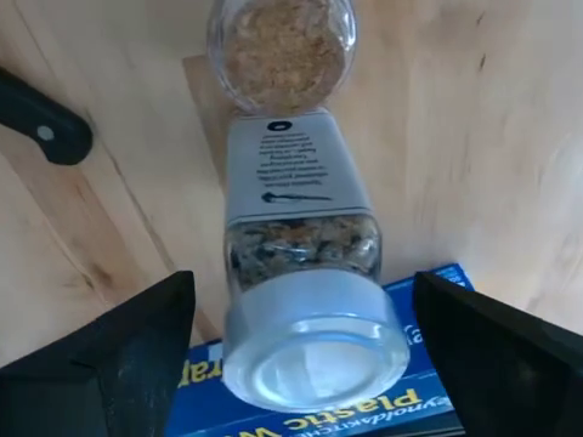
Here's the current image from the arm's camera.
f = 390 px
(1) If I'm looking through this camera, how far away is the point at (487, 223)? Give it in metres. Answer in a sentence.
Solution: The distance between the lens and the point at (487, 223) is 0.218m.
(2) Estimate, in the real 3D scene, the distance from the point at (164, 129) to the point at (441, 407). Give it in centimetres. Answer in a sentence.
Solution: The distance separating the point at (164, 129) and the point at (441, 407) is roughly 20.3cm.
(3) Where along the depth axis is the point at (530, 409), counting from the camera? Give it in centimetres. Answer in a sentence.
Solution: From where the picture was taken, the point at (530, 409) is about 6.7cm away.
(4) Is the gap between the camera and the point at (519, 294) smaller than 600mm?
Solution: yes
